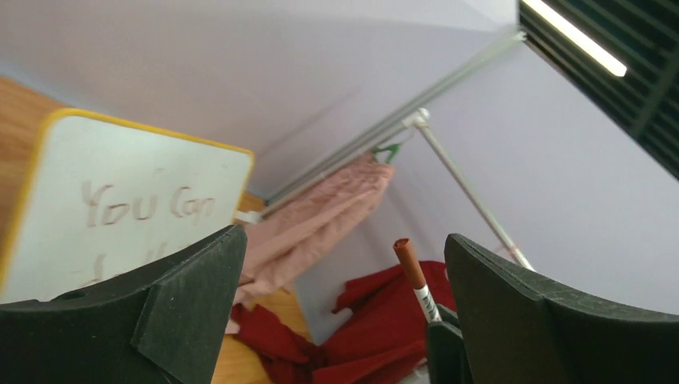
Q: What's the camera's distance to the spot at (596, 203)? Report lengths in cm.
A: 78.6cm
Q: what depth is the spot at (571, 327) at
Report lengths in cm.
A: 6.6cm
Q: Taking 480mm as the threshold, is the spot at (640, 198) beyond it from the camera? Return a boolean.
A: true
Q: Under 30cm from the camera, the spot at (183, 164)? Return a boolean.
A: false
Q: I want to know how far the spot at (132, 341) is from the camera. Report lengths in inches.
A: 2.9in
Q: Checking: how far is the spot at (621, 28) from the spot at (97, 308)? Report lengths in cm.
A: 286.7cm
